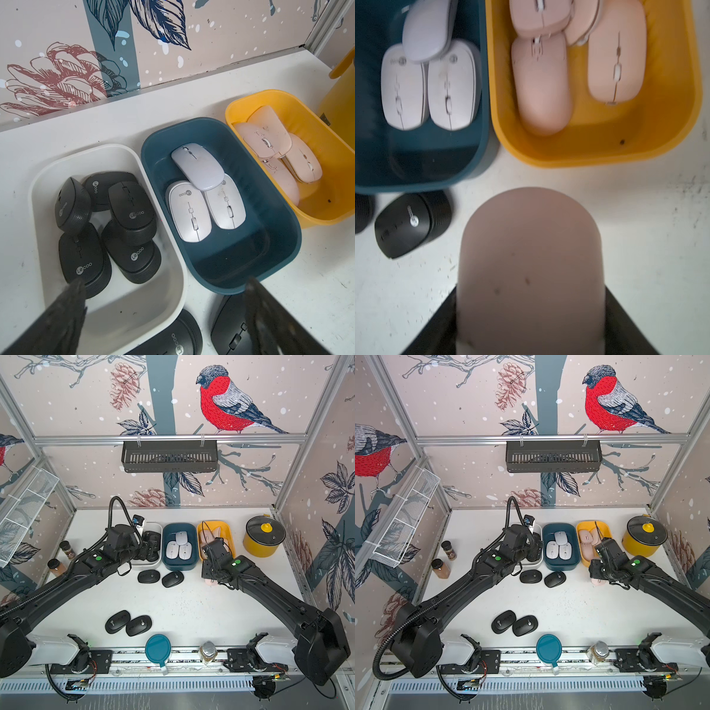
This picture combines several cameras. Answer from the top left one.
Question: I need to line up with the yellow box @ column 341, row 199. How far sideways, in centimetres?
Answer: 31cm to the right.

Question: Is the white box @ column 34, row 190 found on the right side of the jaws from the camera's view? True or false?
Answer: False.

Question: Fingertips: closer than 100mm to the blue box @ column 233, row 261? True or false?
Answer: False.

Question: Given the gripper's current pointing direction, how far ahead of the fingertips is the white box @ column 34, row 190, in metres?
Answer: 0.18m.

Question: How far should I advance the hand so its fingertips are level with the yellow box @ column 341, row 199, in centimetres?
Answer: 23cm.

